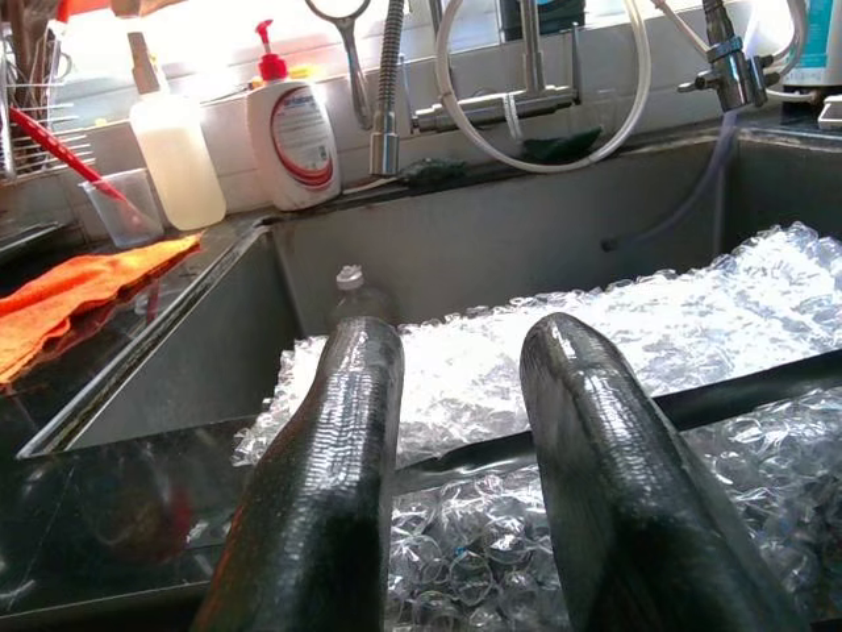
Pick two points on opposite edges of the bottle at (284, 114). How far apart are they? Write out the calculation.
Real size ≈ 8.2 cm
Endpoints: (248, 123), (323, 105)
Size in pixels = √((323 - 248)² + (123 - 105)²) = 77 px
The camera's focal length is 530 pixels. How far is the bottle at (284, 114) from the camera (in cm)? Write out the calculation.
Distance from the camera = focal length · real size / size in pixels = 530 · 8.2 / 77 = 56.4 cm
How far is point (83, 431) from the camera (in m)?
0.242
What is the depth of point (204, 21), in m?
0.618
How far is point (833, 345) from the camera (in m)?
0.143
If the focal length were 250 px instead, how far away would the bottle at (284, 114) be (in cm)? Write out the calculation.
Distance from the camera = focal length · real size / size in pixels = 250 · 8.2 / 77 = 26.6 cm
